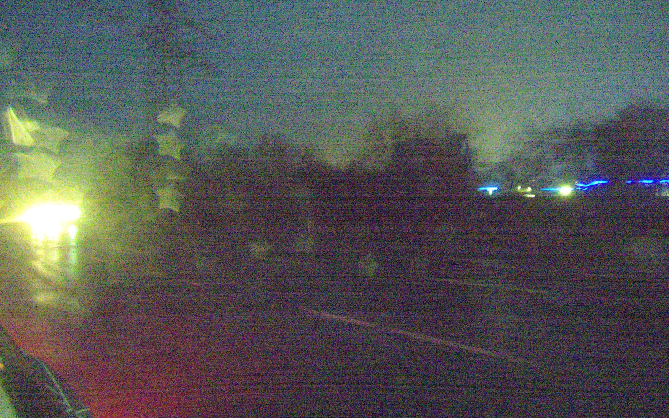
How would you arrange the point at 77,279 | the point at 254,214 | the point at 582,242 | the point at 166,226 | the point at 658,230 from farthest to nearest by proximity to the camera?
the point at 166,226, the point at 254,214, the point at 658,230, the point at 582,242, the point at 77,279

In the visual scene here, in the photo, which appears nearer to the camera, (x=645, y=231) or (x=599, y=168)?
(x=645, y=231)

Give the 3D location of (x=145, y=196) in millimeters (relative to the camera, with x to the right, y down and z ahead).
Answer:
(-30016, -1830, 56827)

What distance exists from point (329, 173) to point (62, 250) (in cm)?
1871

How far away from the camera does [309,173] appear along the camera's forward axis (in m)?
31.0

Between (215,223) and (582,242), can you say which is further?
(215,223)

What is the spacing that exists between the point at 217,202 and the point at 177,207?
7.32 m

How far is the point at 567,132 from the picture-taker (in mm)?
21326

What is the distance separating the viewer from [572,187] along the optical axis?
66.7 feet

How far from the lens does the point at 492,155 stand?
2258cm

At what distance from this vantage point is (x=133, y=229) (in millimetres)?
39644

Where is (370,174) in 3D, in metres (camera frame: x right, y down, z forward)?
(3.30, -2.61, 27.85)

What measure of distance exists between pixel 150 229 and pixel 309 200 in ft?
76.5

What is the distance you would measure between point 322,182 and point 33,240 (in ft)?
70.7

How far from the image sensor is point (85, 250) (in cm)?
1586

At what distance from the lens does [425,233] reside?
2289 centimetres

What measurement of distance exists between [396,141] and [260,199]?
46.9 ft

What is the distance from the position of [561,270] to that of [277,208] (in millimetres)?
27029

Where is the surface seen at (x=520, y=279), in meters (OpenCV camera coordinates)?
(11.26, 4.09, 20.47)

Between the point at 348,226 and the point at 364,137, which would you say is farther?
the point at 364,137

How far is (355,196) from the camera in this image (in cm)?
2778

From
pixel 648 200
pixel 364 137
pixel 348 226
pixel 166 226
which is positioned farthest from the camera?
pixel 166 226

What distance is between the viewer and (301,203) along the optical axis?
101 ft
